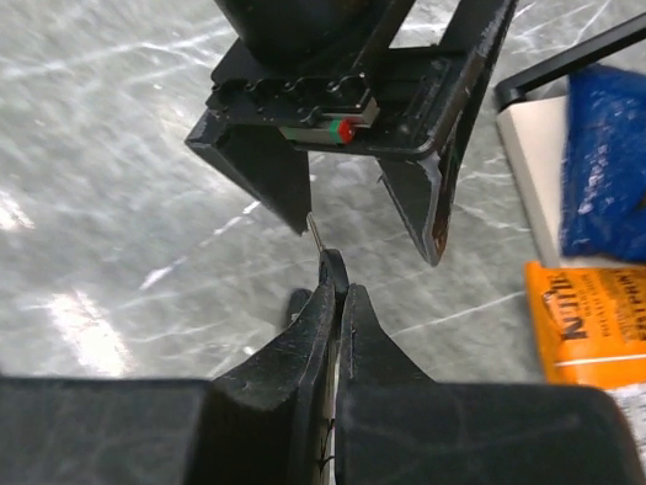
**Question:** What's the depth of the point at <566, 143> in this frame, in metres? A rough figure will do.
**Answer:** 0.38 m.

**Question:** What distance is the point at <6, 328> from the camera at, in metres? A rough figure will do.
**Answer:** 0.35 m, roughly.

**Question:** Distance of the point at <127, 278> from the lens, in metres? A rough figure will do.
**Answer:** 0.36 m or so.

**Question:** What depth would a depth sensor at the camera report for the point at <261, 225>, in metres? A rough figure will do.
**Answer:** 0.38 m, roughly.

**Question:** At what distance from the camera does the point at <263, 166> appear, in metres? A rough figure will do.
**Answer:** Close to 0.24 m.

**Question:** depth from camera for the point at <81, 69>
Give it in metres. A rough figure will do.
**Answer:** The camera is 0.39 m from the point at <81, 69>.

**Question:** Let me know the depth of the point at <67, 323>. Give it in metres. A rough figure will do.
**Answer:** I'd say 0.35 m.

